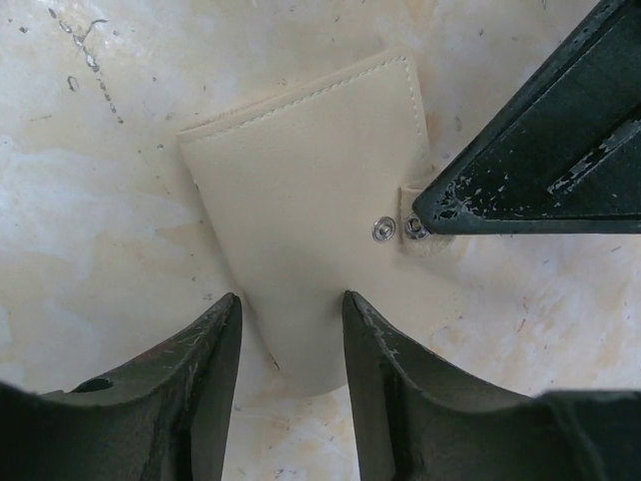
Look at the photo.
**Question:** what's the real distance the point at [253, 277] to the point at [484, 40]
A rough figure will do.
**Answer:** Approximately 127 mm.

**Question:** Check which of the point at [440, 48] and the point at [133, 261] is farther from the camera.
**Answer:** The point at [440, 48].

**Question:** Where along the depth axis is the point at [248, 212], counting from the camera? A rough figure will do.
**Answer:** Approximately 129 mm.

**Question:** Depth-wise, which is further back, the point at [324, 202] or the point at [484, 40]?
**Answer:** The point at [484, 40].

**Question:** Where along the depth axis is the point at [253, 277], counting from the camera? A rough figure will do.
**Answer:** Approximately 140 mm.

**Question:** i need the depth for the point at [66, 210]
A rough figure will do.
**Answer:** Approximately 125 mm.

**Question:** how far is the point at [133, 261] from the point at [324, 202] in real life
A rough figure will do.
**Answer:** Approximately 64 mm.

